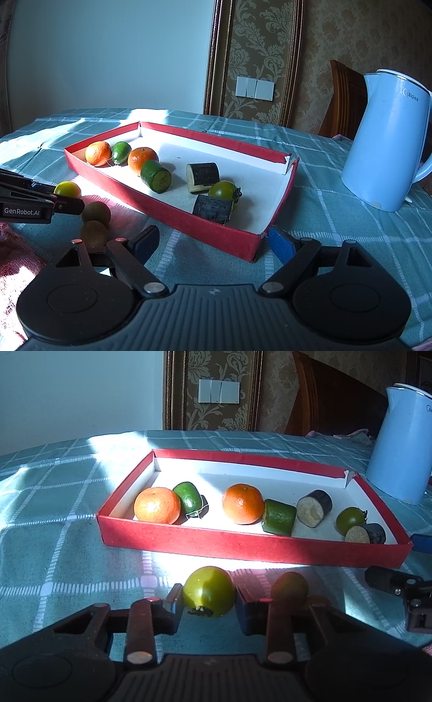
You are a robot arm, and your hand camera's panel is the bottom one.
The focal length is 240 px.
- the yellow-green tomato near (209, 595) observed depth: 13.2 centimetres
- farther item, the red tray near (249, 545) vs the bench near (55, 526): the bench
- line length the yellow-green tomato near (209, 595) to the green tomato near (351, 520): 18.9 centimetres
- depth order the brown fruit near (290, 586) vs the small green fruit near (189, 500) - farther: the small green fruit
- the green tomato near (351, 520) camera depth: 23.5 centimetres
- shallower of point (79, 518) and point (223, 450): point (79, 518)
